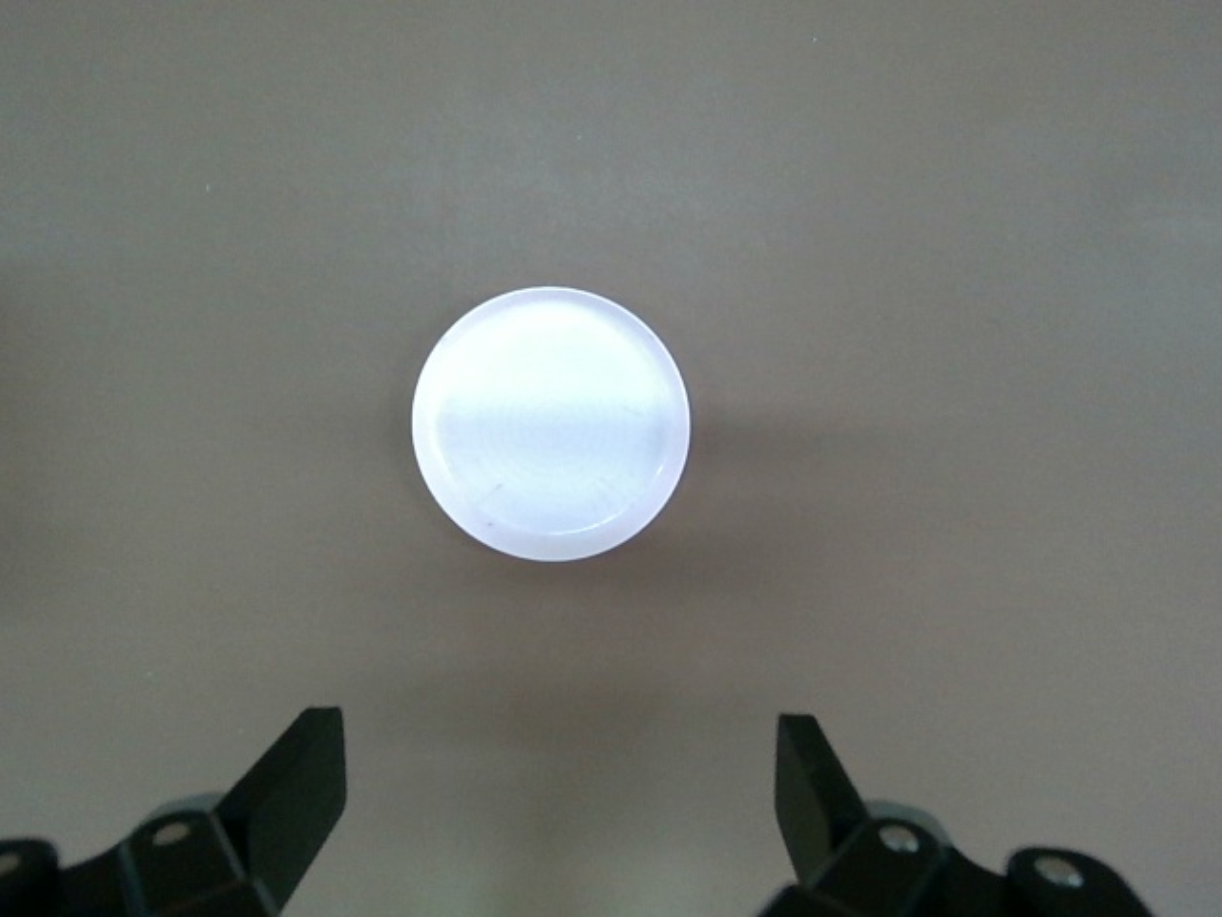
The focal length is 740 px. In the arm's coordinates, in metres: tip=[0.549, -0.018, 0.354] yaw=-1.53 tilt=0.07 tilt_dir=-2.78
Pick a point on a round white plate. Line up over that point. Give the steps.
Round white plate: pixel (548, 409)
Where the gripper would land: (583, 454)
Error right in the image ≈ -0.023 m
Error up in the image ≈ 0.031 m
Image right, in the arm's axes = (cos(yaw), sin(yaw)) = (cos(-1.53), sin(-1.53)) = (0.041, -0.999)
Image up, in the arm's axes = (-sin(yaw), cos(yaw)) = (0.999, 0.041)
Move = error right · image right + error up · image up = -0.023 · (0.041, -0.999) + 0.031 · (0.999, 0.041) = (0.030, 0.024) m
Goal = tip + move = (0.549, -0.018) + (0.030, 0.024) = (0.579, 0.006) m
Length of the move = √(0.030² + 0.024²) = 0.038 m
Already lined up (within 0.02 m)? 0.038 ≥ 0.02, so no
